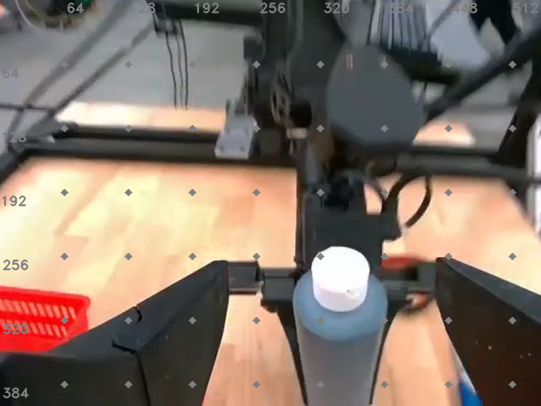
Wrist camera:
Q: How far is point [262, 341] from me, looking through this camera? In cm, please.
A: about 33.5 centimetres
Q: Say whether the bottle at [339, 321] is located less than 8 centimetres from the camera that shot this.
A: no
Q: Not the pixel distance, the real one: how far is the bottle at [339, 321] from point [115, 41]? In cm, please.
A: about 390.1 centimetres
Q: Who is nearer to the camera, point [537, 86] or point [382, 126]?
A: point [382, 126]
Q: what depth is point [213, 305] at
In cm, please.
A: about 9.2 centimetres
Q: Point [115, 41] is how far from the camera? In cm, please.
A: about 345.0 centimetres
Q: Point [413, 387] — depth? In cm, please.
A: about 30.0 centimetres
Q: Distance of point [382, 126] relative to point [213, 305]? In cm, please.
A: about 15.5 centimetres
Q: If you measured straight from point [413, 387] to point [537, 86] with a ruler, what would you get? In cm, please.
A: about 41.0 centimetres
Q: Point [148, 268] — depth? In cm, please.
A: about 40.3 centimetres
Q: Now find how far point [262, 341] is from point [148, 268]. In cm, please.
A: about 15.2 centimetres
